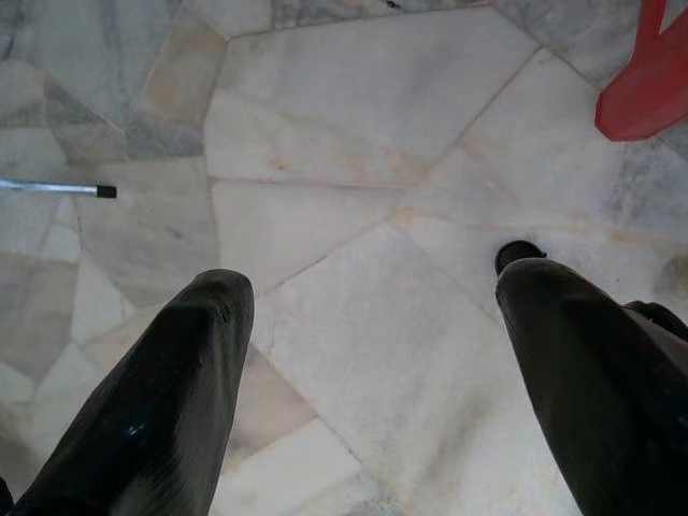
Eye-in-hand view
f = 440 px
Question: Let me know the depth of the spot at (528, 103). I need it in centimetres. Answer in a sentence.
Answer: It's 59.9 cm away.

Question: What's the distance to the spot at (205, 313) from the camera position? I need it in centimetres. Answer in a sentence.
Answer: It's about 7.4 cm away.

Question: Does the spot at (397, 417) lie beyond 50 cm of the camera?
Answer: Yep.

